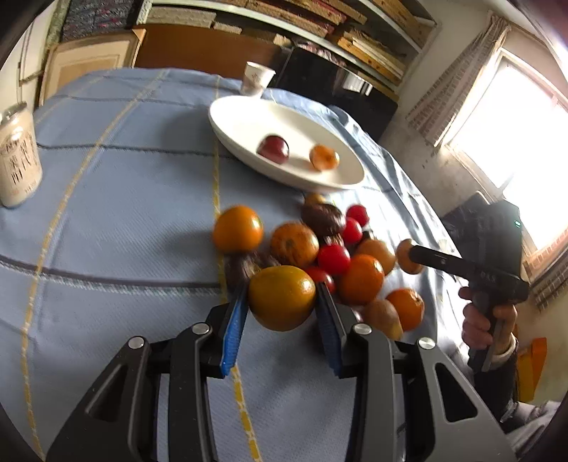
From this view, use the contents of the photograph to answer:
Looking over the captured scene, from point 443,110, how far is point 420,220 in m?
1.335

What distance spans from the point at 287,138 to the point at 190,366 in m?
0.366

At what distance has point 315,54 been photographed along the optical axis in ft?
3.161

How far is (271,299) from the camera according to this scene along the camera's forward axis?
10.2cm

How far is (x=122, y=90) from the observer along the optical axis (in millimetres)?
278

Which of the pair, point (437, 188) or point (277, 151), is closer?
point (277, 151)

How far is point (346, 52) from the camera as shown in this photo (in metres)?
1.045

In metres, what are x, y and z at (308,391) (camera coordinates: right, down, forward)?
(0.019, 0.109, 0.123)

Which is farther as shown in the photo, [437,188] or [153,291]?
[437,188]

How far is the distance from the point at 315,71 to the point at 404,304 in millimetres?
1378

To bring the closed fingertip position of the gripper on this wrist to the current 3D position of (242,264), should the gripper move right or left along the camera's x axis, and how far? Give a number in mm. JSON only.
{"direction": "left", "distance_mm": 27}

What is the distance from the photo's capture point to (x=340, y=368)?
0.062 meters

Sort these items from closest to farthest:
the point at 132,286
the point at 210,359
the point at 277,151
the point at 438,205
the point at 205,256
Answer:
the point at 210,359 → the point at 132,286 → the point at 205,256 → the point at 277,151 → the point at 438,205

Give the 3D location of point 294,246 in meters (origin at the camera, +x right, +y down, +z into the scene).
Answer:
(0.011, 0.010, 0.174)

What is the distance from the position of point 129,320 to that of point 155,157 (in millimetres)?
178

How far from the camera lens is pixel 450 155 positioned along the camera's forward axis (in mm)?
1137

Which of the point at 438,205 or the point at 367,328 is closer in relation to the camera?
the point at 367,328

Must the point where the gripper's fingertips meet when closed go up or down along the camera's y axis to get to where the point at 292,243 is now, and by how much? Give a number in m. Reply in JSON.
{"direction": "up", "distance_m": 0.028}

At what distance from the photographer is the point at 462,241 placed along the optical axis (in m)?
0.980

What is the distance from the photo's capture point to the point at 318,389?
4.94 inches

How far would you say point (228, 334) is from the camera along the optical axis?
7.5 cm

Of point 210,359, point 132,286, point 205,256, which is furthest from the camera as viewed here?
point 205,256

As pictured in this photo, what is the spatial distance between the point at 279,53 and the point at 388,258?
1.354 metres

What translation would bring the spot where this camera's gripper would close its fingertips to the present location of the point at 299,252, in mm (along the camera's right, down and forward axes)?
(15, -20, 42)

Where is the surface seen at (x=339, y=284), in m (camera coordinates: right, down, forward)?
(0.051, 0.044, 0.182)

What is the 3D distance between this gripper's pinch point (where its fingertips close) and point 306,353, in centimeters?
5.8

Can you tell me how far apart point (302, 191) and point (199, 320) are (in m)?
0.198
